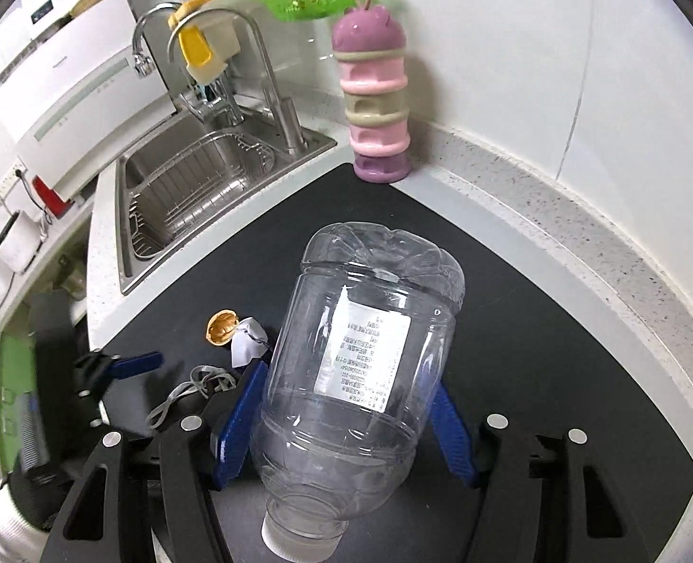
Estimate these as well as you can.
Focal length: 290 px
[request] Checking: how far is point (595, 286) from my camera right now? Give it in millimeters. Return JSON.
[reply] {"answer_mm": 225}
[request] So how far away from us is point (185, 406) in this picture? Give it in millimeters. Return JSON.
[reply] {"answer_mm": 229}
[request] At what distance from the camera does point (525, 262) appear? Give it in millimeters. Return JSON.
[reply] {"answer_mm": 256}
